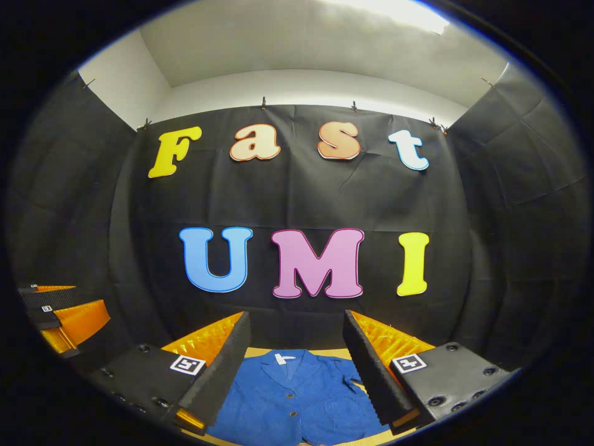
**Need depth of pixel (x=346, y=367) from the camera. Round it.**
Around 55 centimetres.

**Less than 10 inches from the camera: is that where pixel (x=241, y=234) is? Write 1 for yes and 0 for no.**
0

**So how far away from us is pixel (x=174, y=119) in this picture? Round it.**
It's about 83 centimetres away.

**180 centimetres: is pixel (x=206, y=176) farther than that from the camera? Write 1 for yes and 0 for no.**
0

